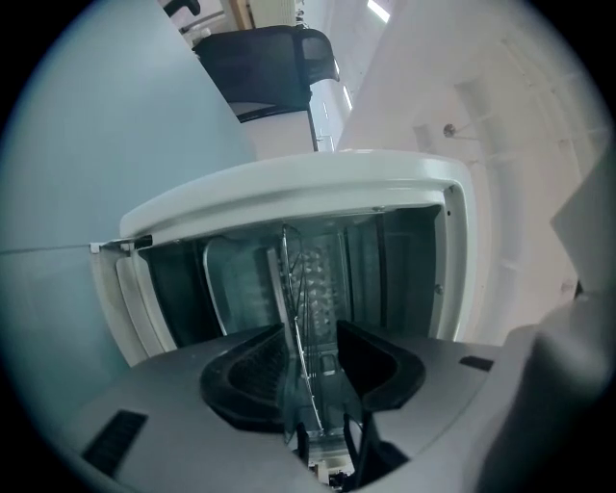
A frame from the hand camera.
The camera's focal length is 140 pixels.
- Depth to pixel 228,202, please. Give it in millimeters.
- About 60 millimeters.
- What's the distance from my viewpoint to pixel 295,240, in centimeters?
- About 30.8 centimeters.
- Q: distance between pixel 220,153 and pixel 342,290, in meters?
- About 0.400 meters.
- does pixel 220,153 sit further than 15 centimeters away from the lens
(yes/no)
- Yes.
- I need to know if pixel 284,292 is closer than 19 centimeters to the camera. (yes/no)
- No.
